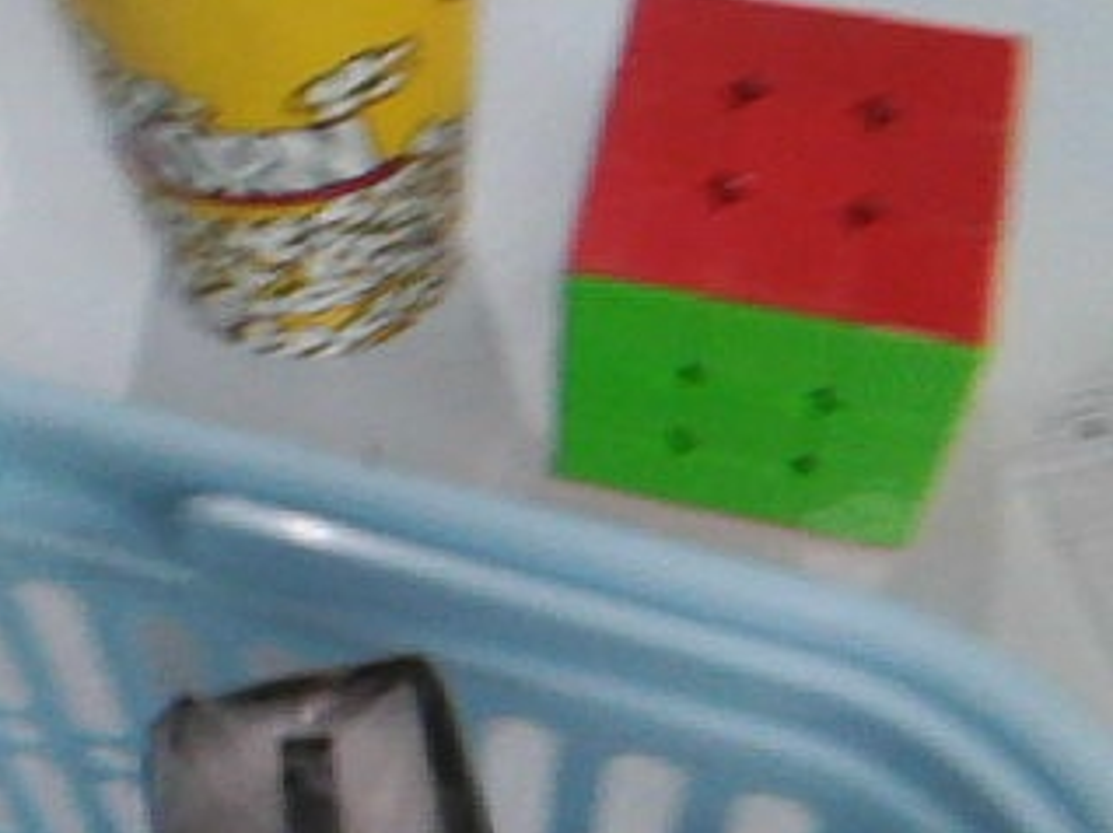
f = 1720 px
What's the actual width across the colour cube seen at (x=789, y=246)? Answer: 8.6 cm
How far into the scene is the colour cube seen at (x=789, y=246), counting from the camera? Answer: 36.4 cm
